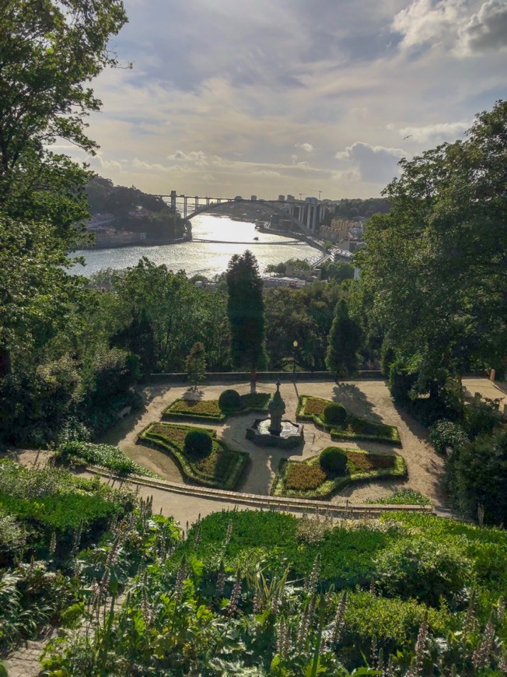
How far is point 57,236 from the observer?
16.3 m

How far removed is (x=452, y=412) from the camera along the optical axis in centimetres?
1930

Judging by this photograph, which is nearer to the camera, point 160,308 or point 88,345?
point 88,345

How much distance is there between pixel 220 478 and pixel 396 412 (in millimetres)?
9810

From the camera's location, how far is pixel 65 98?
14844 millimetres

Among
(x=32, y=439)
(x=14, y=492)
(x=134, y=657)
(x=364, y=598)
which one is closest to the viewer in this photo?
(x=134, y=657)

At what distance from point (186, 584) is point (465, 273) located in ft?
46.6

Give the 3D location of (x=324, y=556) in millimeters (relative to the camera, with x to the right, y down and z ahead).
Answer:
(1041, 3191, 7133)

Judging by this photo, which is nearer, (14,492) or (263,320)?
(14,492)

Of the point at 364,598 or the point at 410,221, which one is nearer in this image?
the point at 364,598

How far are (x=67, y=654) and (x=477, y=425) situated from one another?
45.5 ft

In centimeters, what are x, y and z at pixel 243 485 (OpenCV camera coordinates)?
(-30, 454, 1509)

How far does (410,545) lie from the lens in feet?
23.3

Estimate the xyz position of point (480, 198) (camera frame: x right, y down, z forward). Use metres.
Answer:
(7.03, -4.33, 15.12)

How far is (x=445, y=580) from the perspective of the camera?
21.3 feet

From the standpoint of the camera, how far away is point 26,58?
13.8 metres

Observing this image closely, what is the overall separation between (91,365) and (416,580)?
14840 mm

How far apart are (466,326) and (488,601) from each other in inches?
474

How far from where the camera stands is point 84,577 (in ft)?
19.4

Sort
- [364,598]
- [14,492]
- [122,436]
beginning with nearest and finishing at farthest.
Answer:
[364,598] → [14,492] → [122,436]

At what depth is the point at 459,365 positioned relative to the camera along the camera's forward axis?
653 inches

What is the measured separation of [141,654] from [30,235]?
36.4 ft

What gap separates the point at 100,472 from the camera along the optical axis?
12930mm
